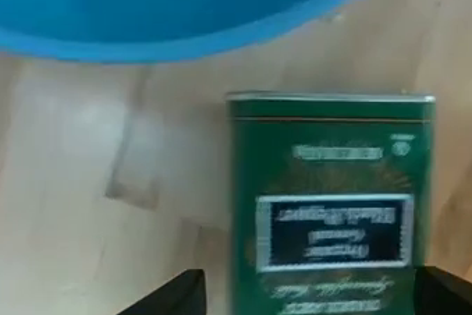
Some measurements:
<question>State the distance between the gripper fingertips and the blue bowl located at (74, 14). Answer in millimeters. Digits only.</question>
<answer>95</answer>
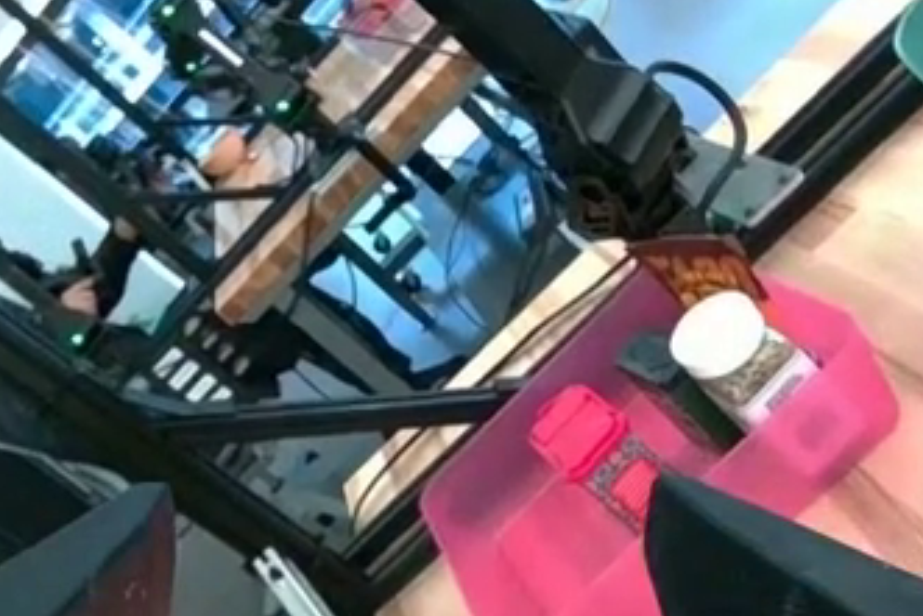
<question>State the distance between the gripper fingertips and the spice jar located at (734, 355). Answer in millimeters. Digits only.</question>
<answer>371</answer>
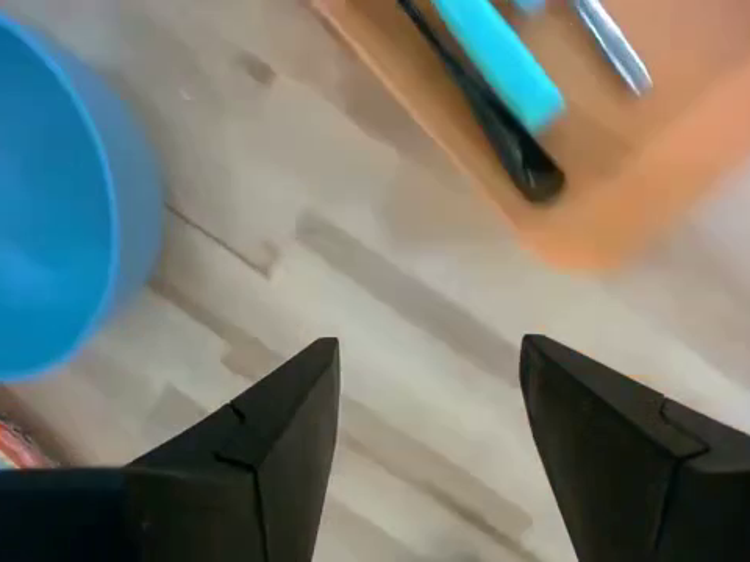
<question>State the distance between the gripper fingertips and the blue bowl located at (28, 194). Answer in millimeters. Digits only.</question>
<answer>254</answer>
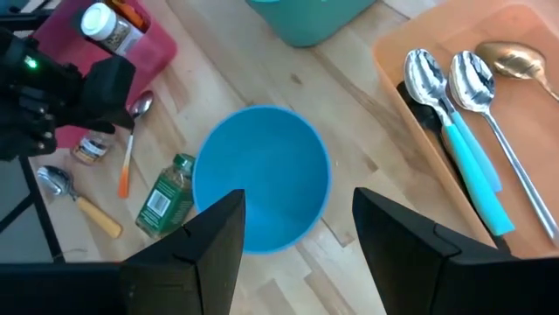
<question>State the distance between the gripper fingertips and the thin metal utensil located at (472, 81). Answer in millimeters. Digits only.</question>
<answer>269</answer>
